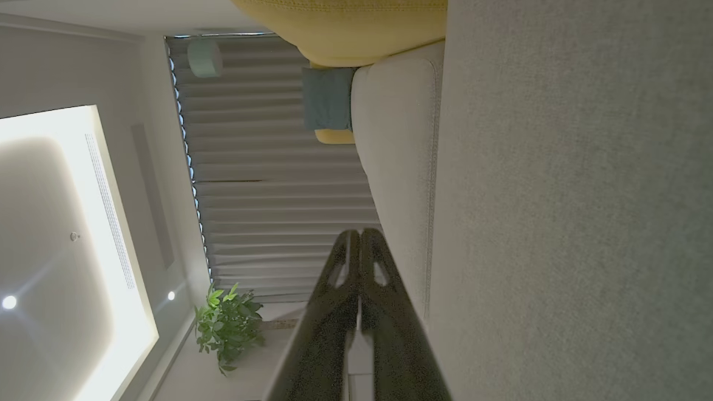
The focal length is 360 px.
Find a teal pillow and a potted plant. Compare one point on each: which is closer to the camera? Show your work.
Teal pillow: at (325, 87), depth ≈ 272.4 cm
Potted plant: at (226, 325), depth ≈ 348.3 cm
Depths: 272.4 < 348.3
Closer: teal pillow
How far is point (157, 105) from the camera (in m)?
3.617
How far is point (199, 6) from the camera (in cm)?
205.6
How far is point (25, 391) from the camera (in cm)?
225.6
